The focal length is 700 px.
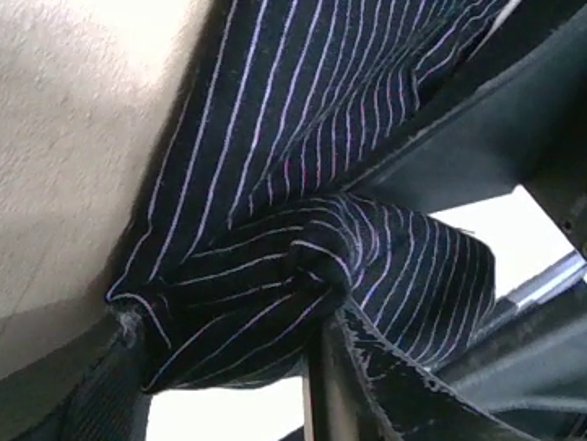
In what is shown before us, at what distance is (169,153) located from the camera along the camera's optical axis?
12.9cm

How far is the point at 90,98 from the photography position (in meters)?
0.108

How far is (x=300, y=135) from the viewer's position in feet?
0.471

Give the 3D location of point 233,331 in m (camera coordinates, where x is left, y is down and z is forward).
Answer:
(0.012, 0.021, 0.136)

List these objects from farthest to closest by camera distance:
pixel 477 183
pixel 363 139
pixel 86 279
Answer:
pixel 477 183 > pixel 363 139 > pixel 86 279

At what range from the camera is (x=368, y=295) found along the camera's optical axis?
156mm

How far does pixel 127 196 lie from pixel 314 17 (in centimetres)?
4.9

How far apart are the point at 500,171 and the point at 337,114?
0.221 feet

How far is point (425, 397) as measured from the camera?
0.291 feet

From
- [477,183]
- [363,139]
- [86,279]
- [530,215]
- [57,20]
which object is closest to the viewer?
[57,20]

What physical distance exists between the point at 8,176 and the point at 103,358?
0.031 meters

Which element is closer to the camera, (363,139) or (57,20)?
(57,20)

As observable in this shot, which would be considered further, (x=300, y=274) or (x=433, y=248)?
(x=433, y=248)

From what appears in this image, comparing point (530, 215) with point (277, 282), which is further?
point (530, 215)

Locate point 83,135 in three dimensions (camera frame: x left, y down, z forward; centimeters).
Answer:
(3.4, -1.4, 11.1)

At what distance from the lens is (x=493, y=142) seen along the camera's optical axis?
0.598 feet

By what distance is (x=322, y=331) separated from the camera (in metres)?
0.121

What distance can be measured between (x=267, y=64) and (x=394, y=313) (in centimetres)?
6.7

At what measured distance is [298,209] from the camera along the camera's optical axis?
143 millimetres

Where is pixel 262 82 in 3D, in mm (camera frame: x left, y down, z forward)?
(6, -26, 130)

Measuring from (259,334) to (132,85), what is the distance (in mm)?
53

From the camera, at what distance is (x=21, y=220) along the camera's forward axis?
111mm

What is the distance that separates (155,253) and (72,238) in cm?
1.8
